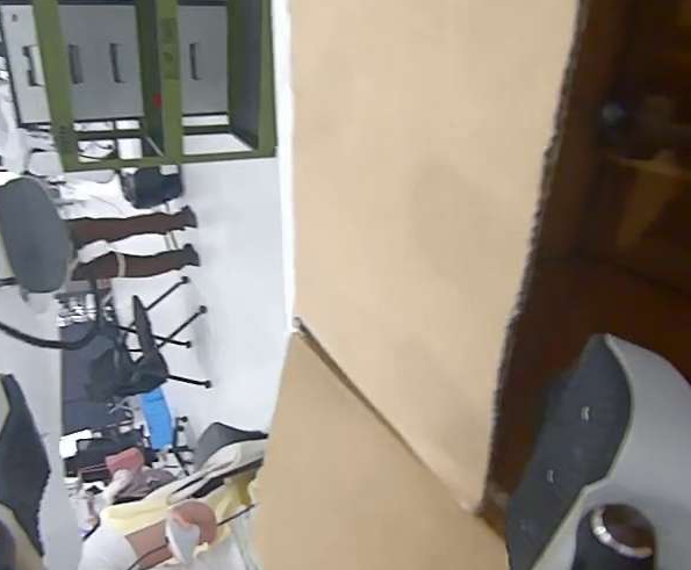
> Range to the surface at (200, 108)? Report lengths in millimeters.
Approx. 1767 mm.
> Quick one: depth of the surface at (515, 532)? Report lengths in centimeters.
Approx. 9.0 cm.
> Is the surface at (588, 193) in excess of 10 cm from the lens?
Yes.
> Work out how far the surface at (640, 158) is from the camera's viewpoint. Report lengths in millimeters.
Approx. 245 mm.
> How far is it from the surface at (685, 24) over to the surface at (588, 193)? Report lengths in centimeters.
Approx. 7.8 cm.
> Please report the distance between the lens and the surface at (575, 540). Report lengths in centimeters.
Approx. 7.5 cm.
